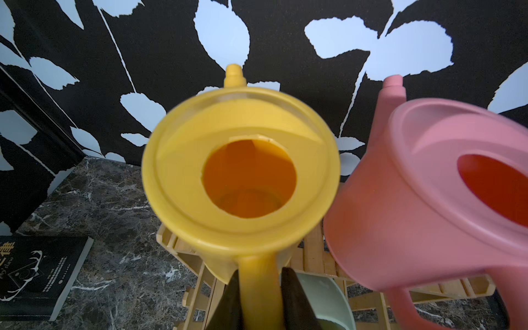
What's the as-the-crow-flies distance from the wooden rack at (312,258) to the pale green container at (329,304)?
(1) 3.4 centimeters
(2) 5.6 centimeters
2
